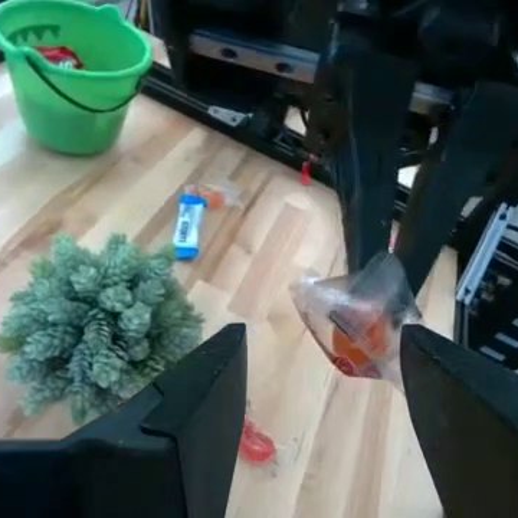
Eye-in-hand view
The spiky green plant seen at (101,324) lies ahead of the gripper tips, along the gripper axis, by 0.18 m.
The side of the gripper that the spiky green plant seen at (101,324) is on is the left.
